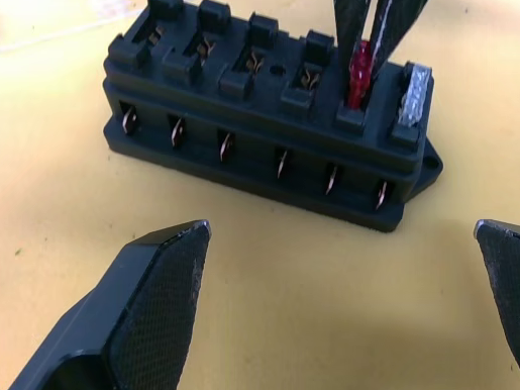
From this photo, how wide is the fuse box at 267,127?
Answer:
4.5 cm
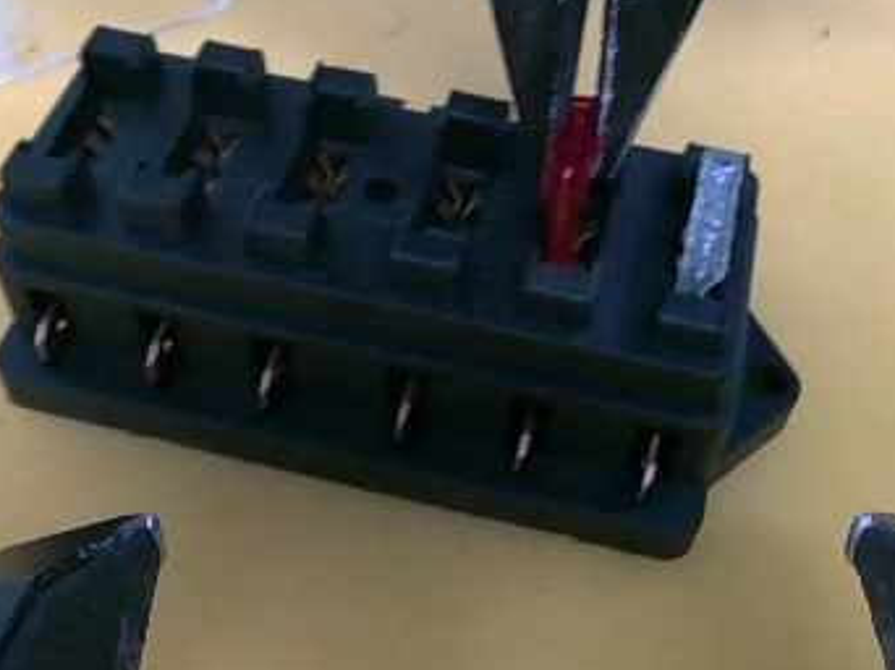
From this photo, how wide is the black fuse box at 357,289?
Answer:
4.8 cm
